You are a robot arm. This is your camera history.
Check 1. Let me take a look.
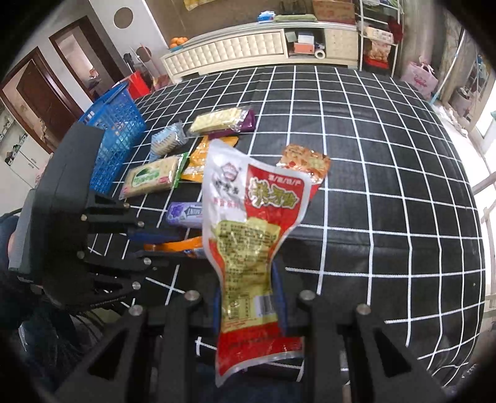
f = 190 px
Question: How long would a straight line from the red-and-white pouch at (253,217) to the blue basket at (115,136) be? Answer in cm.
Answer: 35.5

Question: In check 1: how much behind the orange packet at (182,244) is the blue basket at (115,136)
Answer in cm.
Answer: 10.5

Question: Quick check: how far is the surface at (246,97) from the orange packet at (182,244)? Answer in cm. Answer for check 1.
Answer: 30.2

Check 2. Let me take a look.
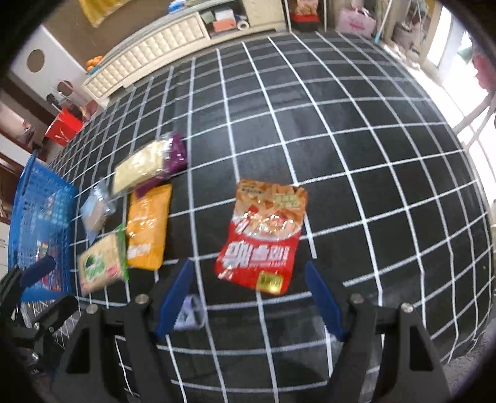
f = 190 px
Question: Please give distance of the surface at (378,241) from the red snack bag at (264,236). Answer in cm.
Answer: 10.0

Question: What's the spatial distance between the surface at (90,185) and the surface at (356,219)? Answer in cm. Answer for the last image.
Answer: 38.3

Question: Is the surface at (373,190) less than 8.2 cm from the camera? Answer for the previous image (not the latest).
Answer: nope

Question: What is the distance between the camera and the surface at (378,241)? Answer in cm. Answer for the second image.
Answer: 13.3

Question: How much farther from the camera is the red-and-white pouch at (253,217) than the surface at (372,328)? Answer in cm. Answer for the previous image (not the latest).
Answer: 5.8

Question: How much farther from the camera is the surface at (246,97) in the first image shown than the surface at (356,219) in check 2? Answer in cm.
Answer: 18.5

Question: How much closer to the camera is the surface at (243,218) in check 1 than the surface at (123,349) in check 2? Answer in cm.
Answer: 4.4

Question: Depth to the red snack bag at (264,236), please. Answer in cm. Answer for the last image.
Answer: 15.3

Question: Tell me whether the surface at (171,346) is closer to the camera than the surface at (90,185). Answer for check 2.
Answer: yep

